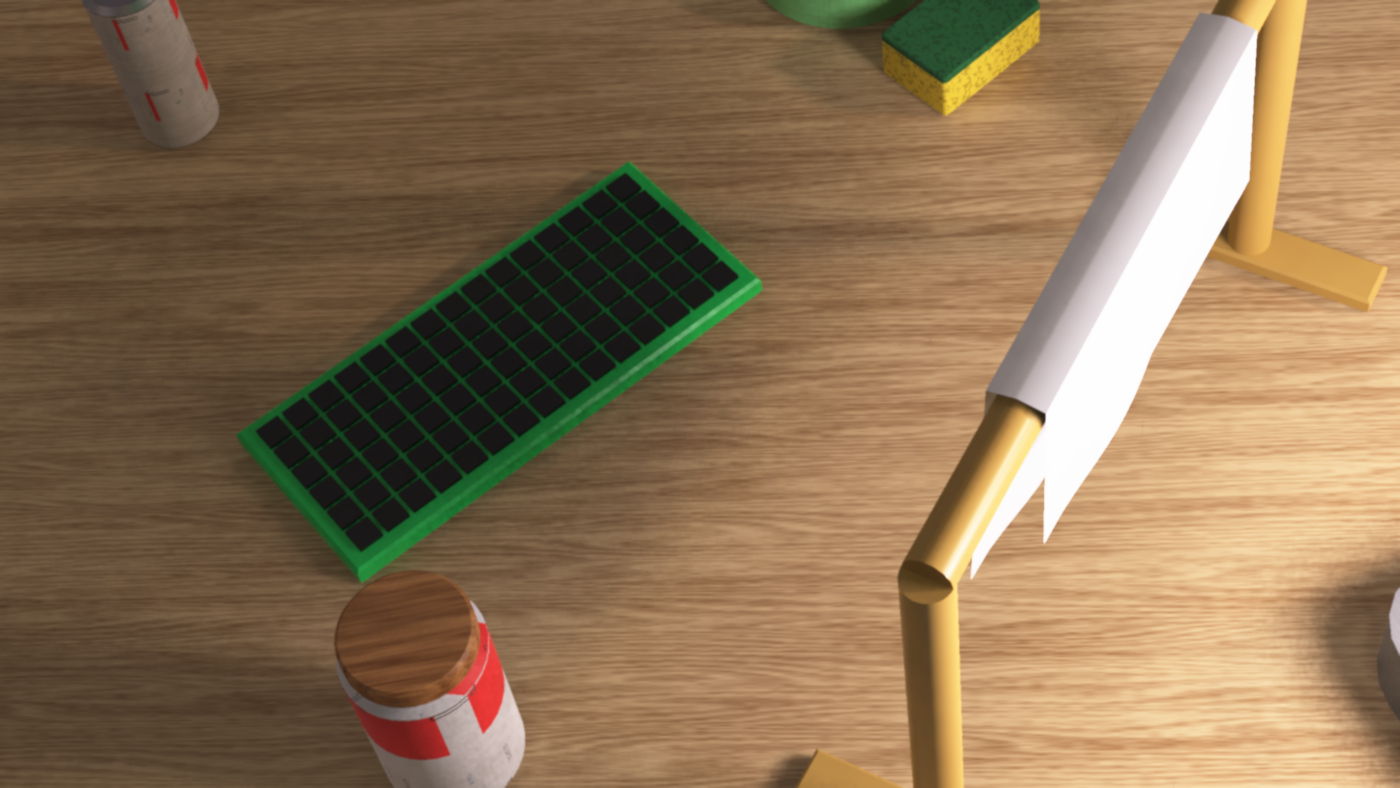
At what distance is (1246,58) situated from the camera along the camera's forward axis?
3.768 ft

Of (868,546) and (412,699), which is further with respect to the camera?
(868,546)

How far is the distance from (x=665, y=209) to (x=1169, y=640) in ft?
1.355

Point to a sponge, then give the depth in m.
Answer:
(957, 46), 1.499 m

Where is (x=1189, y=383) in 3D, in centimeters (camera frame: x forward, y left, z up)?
(138.5, -28.4, 0.6)

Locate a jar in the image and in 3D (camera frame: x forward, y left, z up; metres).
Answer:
(428, 684), at (1.172, 0.133, -0.143)

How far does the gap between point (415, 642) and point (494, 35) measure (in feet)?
1.800

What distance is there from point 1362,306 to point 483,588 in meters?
0.537

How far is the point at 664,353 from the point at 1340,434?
0.394m

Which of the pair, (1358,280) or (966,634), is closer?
(966,634)

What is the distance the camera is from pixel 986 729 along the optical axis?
127.7 cm

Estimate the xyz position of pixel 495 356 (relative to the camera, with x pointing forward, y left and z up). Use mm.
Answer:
(1431, 123, 22)

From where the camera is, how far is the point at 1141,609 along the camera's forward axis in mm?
1307

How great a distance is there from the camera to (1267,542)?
1.322 meters

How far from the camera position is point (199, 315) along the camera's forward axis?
58.66 inches

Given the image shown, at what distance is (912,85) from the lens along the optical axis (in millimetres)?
1521

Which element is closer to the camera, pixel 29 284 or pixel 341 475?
pixel 341 475

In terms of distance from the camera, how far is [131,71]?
1.503 m

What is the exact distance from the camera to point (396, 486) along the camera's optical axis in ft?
4.537
